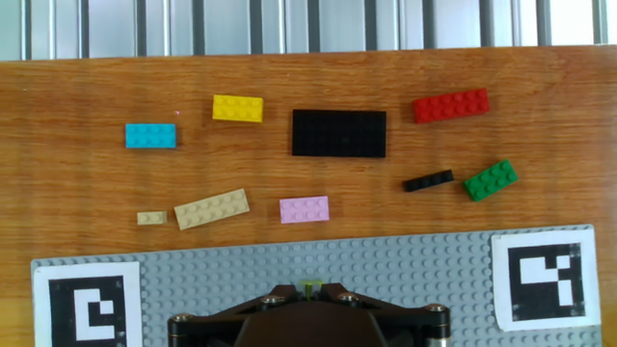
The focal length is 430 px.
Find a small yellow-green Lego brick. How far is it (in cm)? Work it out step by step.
Position in the image: (241, 109)
Opposite edges: (213, 107), (261, 110)
Span in pixels = √((261 - 213)² + (110 - 107)²) = 48 px
Real span ≈ 3.2 cm
Depth = focal length · real span / span in pixels = 430 · 3.2 / 48 = 28.7 cm
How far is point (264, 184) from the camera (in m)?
0.301
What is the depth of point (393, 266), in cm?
29.8
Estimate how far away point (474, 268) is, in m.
0.299
